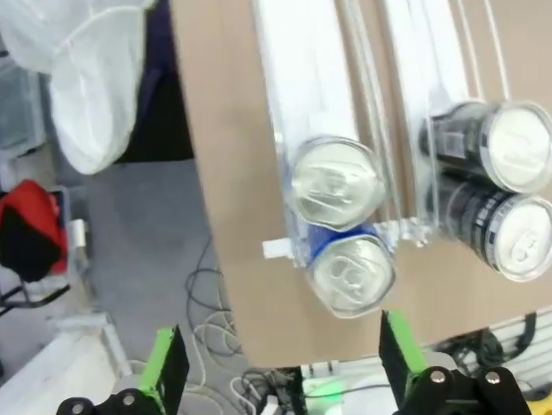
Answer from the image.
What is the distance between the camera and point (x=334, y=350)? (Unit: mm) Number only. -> 369
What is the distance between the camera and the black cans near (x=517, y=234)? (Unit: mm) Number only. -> 186
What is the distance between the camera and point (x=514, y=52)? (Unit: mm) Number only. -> 294
